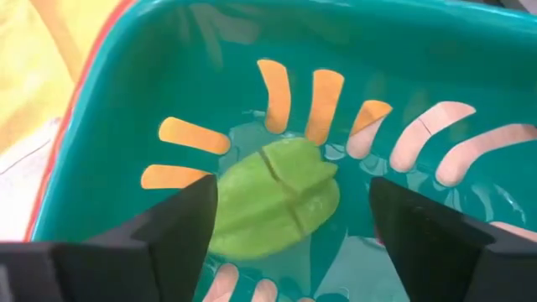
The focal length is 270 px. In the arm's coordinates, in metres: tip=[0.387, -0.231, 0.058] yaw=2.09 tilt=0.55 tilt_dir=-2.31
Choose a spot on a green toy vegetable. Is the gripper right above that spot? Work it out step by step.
Green toy vegetable: pixel (277, 198)
Where the gripper would land: (300, 196)
Error right in the picture ≈ -0.013 m
Error up in the picture ≈ -0.001 m
Picture right, in the arm's axes = (cos(yaw), sin(yaw)) = (cos(2.09), sin(2.09)) = (-0.496, 0.868)
Picture up, in the arm's axes = (-sin(yaw), cos(yaw)) = (-0.868, -0.496)
Move = error right × picture right + error up × picture up = -0.013 × (-0.496, 0.868) + (-0.001) × (-0.868, -0.496) = (0.007, -0.011) m
Target = tip + move = (0.387, -0.231) + (0.007, -0.011) = (0.394, -0.242) m
Distance to move = √(0.007² + (-0.011)²) = 0.013 m
Lined up (within 0.02 m)? 0.013 < 0.02, so yes
